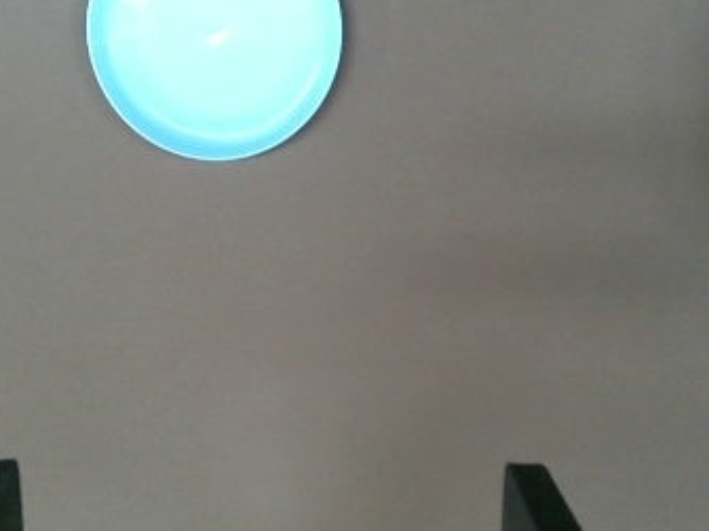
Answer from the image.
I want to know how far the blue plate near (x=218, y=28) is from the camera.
58.2 cm
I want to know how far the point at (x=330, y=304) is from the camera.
64.6 cm
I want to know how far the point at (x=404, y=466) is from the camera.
68.5 cm
